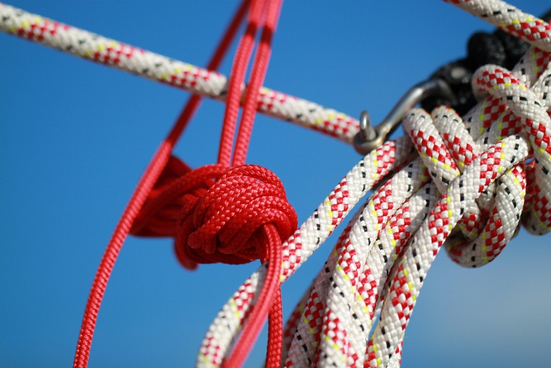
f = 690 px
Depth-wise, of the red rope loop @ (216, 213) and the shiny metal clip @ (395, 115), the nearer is the red rope loop.
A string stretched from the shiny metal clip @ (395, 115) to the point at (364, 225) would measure 6.5 centimeters.
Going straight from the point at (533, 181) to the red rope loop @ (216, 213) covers 13.3 centimeters.
